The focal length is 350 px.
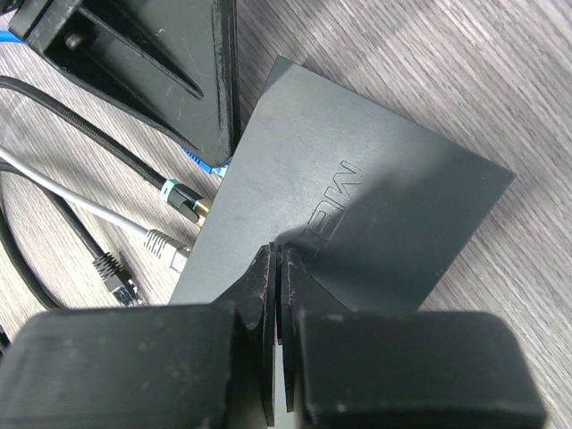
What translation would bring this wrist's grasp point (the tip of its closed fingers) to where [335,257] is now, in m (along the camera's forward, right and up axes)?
(-0.007, 0.022, 0.000)

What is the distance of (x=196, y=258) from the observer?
0.163 meters

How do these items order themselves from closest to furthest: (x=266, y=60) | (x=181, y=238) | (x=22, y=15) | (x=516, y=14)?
(x=22, y=15), (x=516, y=14), (x=266, y=60), (x=181, y=238)

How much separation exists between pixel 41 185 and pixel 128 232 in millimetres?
77

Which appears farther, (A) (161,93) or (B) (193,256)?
(B) (193,256)

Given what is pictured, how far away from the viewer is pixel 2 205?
0.857 ft

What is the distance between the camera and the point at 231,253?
0.514 ft

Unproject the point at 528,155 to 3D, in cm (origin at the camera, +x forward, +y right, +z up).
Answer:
(13.4, 9.3, 2.3)

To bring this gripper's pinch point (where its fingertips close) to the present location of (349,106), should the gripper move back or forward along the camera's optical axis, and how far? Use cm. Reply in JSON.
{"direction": "back", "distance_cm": 1.8}

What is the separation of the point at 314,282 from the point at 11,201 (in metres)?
0.265

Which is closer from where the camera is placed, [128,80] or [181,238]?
[128,80]

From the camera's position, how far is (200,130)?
0.148m

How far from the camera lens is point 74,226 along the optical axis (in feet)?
0.734

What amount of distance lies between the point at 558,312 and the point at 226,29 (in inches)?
6.51

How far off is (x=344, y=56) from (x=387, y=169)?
0.060 m

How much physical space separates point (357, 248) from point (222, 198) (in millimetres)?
63

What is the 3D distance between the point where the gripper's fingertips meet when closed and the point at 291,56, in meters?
0.093

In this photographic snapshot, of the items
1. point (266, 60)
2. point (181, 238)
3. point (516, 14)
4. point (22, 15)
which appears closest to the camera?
point (22, 15)

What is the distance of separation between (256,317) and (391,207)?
7.7cm

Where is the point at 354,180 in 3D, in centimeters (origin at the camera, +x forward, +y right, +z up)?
(13.5, 2.6, 1.3)

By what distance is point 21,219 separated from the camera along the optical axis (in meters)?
0.255

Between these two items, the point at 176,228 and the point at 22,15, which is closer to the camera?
the point at 22,15

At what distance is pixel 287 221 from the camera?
0.484 feet

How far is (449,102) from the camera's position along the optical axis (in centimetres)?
14.1

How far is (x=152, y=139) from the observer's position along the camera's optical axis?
0.200 m

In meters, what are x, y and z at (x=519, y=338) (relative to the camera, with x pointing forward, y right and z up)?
(0.144, 0.097, -0.052)

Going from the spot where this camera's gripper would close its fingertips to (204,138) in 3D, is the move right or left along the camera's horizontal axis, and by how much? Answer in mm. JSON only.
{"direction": "left", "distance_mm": 33}
